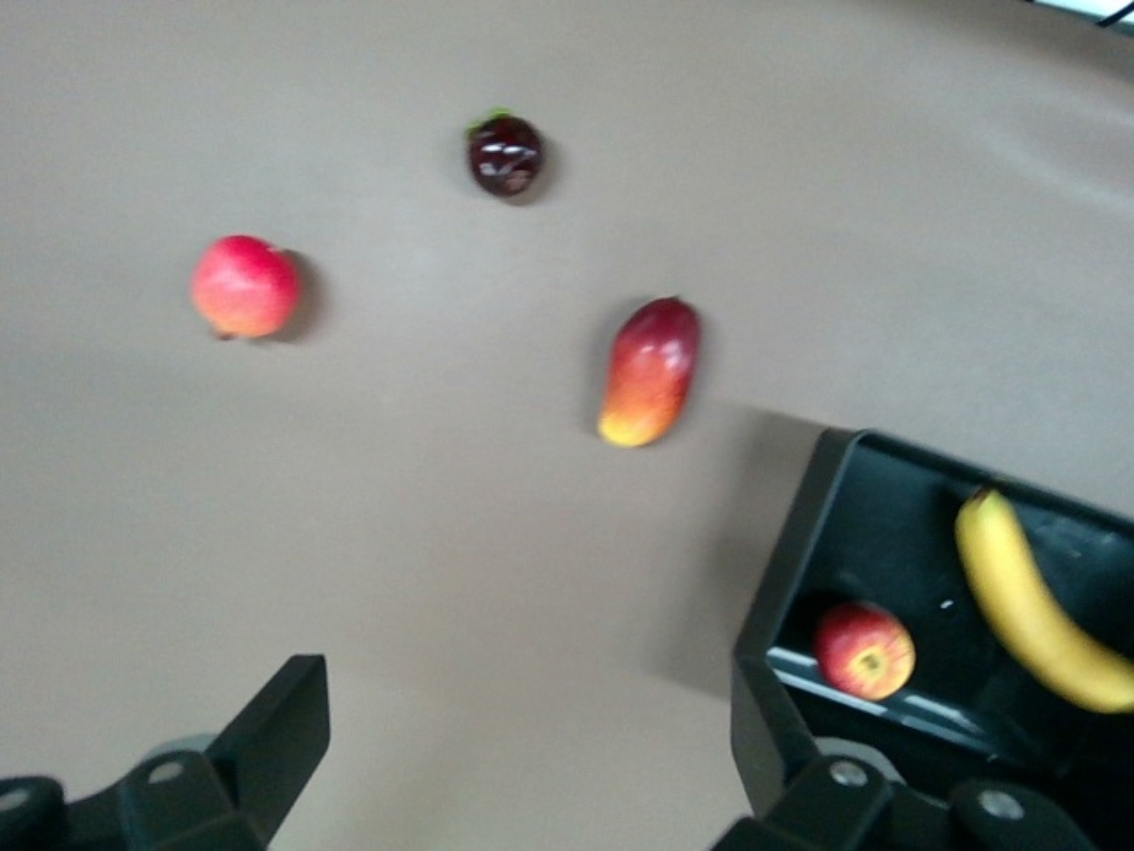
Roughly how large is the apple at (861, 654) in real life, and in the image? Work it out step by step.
True size: about 6.8 cm
Opposite edges: (844, 690), (883, 610)
Apparent size = sqrt((883 - 844)^2 + (690 - 610)^2) = 89 px
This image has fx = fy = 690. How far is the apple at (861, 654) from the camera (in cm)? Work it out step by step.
Depth = focal length * true size / apparent size = 690 * 6.8 / 89 = 52.7 cm
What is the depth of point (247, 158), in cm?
58.0
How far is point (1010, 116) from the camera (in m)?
0.524
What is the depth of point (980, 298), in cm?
54.3
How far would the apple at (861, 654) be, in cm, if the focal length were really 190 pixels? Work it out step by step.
Depth = focal length * true size / apparent size = 190 * 6.8 / 89 = 14.5 cm
